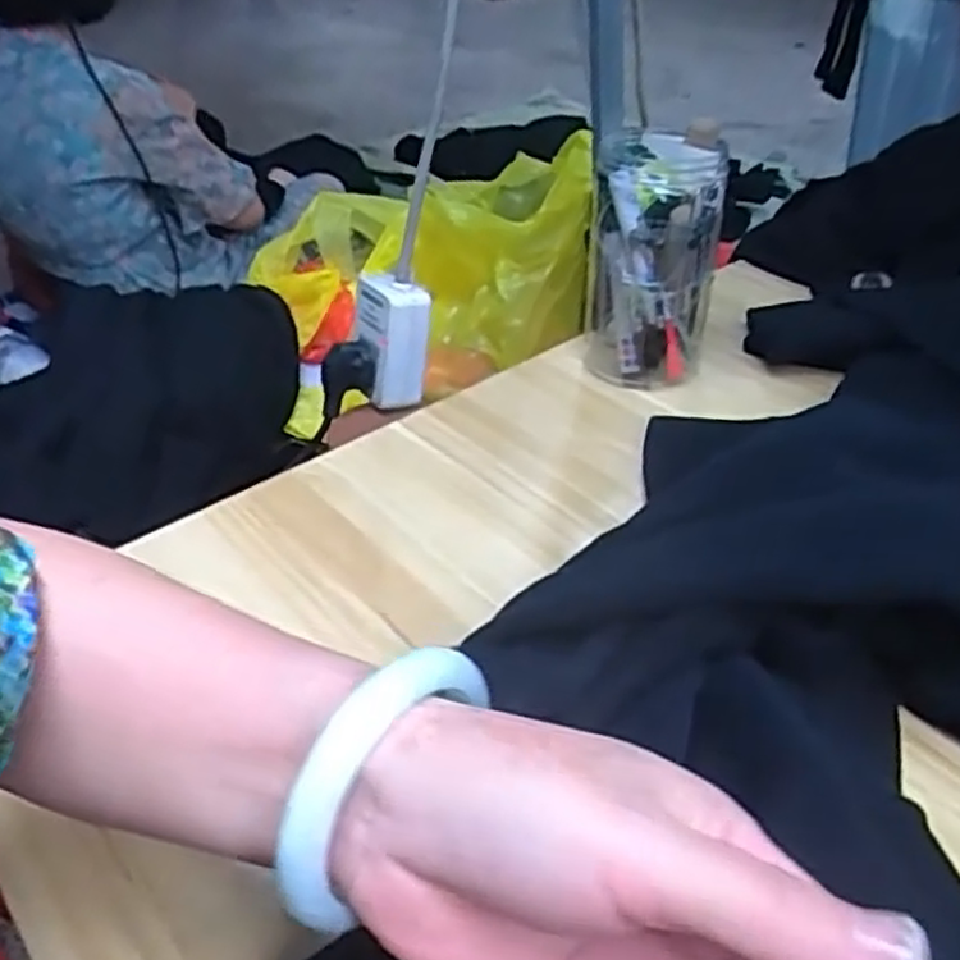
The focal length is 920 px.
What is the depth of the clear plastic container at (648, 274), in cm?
61.9
